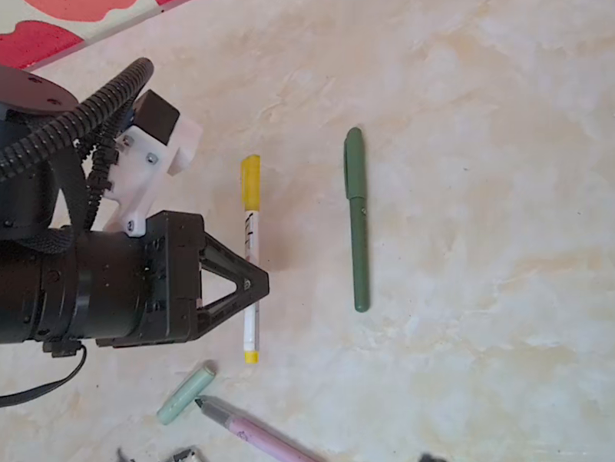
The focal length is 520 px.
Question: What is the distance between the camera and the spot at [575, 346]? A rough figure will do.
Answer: ~311 mm

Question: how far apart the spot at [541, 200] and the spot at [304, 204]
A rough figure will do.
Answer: ~177 mm

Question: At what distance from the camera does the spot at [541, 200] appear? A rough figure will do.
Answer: ~343 mm

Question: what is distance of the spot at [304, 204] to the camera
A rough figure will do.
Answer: ~430 mm

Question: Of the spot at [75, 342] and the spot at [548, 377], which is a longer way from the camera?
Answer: the spot at [548, 377]

